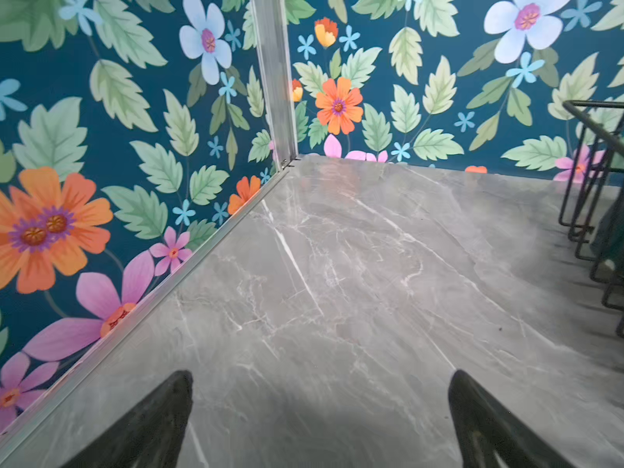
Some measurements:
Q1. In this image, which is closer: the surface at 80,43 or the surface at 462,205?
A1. surface at 80,43

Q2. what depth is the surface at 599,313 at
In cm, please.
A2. 19.9

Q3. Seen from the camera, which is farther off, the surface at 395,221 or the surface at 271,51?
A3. surface at 271,51

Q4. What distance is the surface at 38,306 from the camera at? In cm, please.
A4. 23.3

